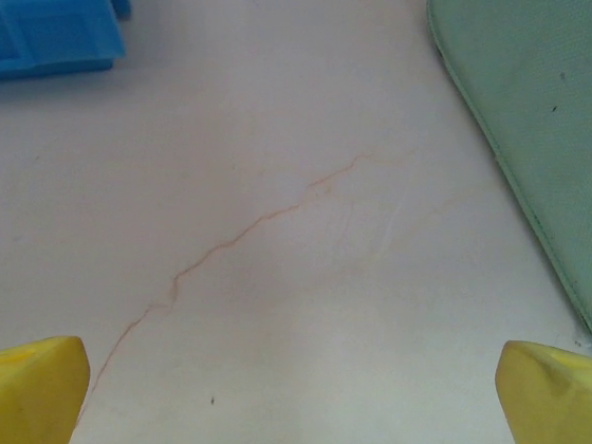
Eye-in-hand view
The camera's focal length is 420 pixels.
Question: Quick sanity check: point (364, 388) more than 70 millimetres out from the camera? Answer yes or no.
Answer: yes

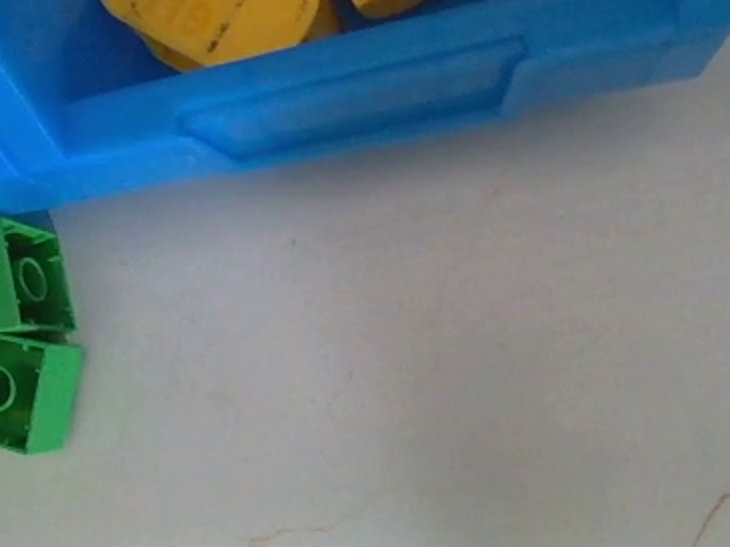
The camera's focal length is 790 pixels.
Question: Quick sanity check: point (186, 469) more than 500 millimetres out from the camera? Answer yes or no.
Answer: no

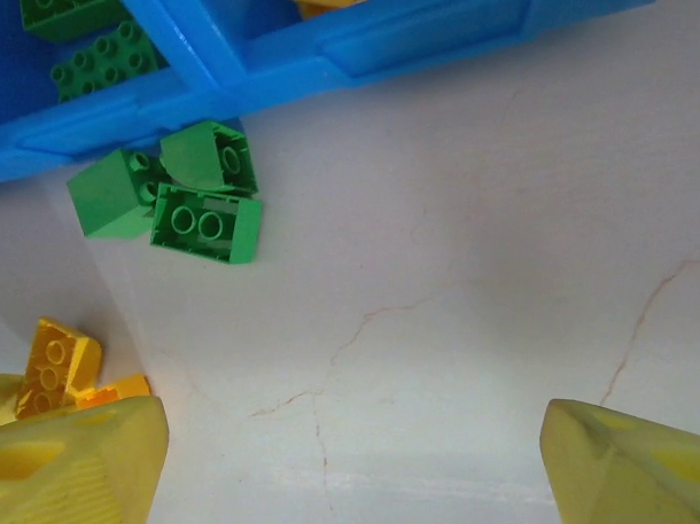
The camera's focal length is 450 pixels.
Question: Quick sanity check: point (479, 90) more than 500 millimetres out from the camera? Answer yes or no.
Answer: no

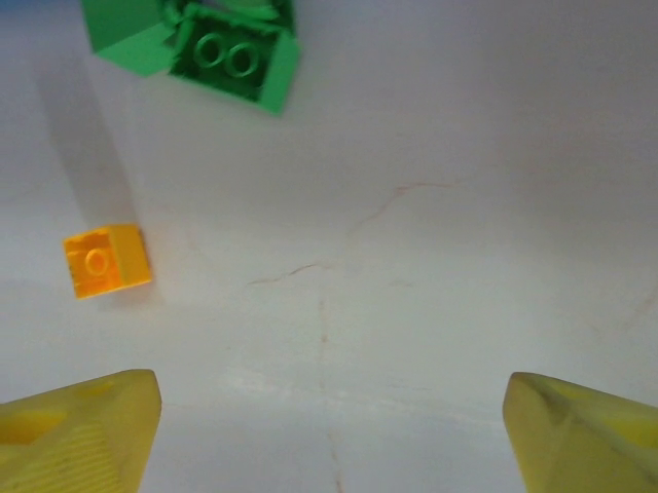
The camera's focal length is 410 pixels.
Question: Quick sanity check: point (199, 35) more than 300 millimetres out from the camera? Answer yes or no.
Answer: no

